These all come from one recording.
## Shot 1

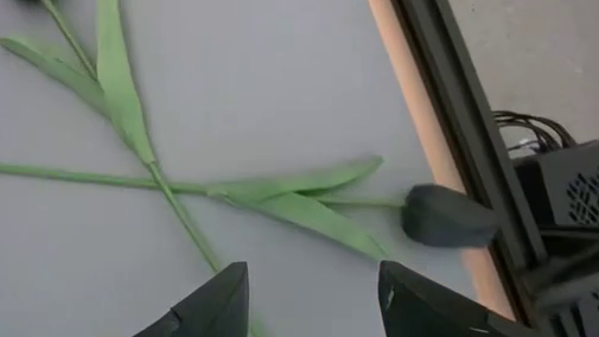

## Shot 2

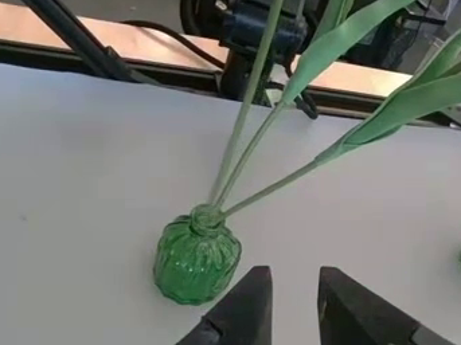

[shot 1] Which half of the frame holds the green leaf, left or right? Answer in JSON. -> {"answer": "left"}
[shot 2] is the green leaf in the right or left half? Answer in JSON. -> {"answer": "right"}
